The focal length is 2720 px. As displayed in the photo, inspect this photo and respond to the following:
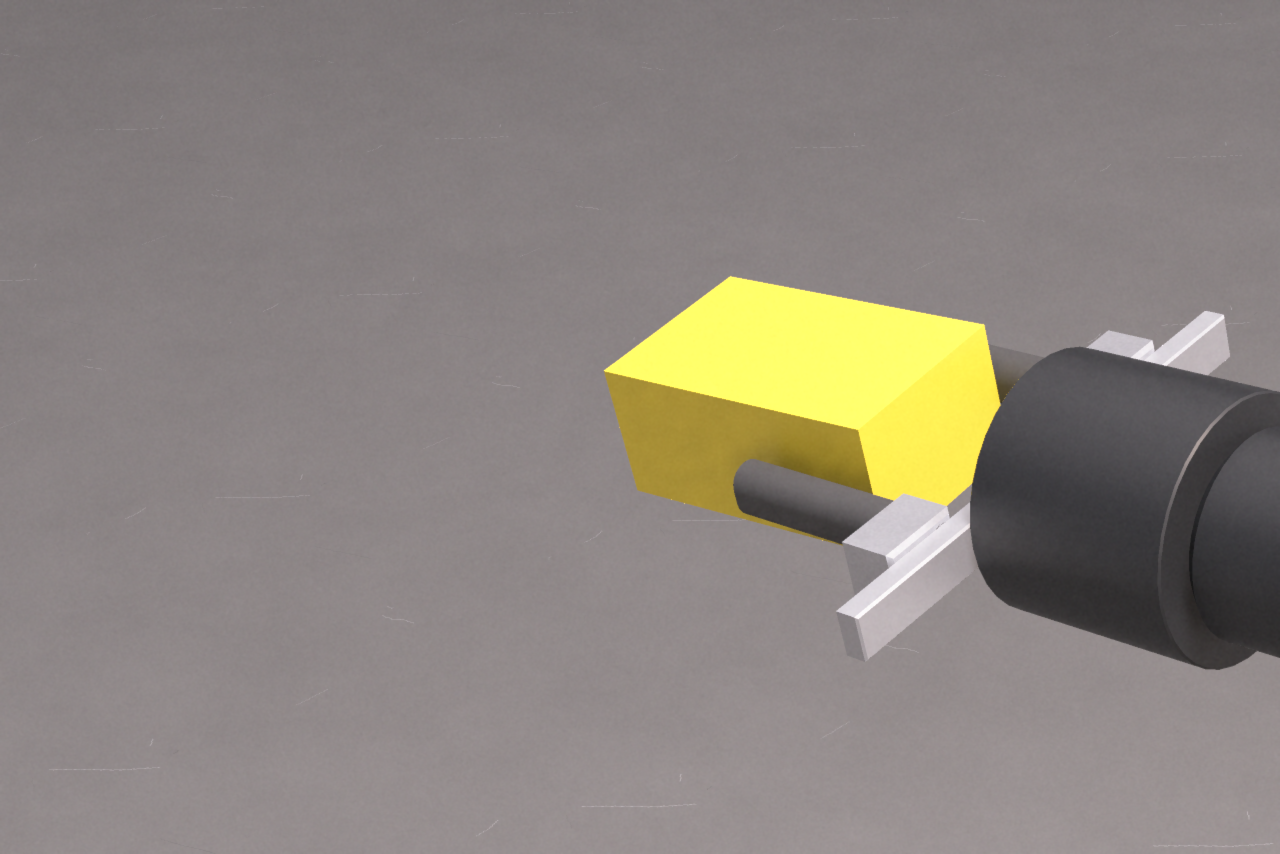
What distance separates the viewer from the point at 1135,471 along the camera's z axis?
1.759 ft

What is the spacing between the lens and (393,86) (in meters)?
1.58

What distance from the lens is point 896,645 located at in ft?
3.41

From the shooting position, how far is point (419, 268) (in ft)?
4.46

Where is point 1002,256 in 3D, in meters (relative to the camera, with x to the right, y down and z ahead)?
(0.179, -0.084, 1.340)

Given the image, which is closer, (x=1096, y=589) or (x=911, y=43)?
(x=1096, y=589)

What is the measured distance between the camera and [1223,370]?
4.017 ft

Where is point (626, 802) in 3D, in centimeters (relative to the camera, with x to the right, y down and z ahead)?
(-0.5, 13.3, 96.0)

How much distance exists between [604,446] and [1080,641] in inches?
9.81

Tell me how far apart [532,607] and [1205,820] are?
28.3cm

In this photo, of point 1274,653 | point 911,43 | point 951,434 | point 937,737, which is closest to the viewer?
point 1274,653

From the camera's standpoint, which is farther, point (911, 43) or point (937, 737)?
point (911, 43)

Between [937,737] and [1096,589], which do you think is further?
[937,737]

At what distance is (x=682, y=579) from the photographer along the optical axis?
1089mm

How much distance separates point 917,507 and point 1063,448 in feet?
0.12

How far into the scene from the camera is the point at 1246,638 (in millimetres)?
534

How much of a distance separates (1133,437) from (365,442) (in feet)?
2.29

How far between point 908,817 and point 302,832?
0.696 feet

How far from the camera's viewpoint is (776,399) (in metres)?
0.61

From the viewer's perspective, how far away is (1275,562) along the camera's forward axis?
51.9cm

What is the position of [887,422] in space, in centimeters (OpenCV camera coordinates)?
(5.4, -0.1, 59.5)

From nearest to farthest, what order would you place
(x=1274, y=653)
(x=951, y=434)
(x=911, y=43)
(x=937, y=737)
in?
(x=1274, y=653), (x=951, y=434), (x=937, y=737), (x=911, y=43)

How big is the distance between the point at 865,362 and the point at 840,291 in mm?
704
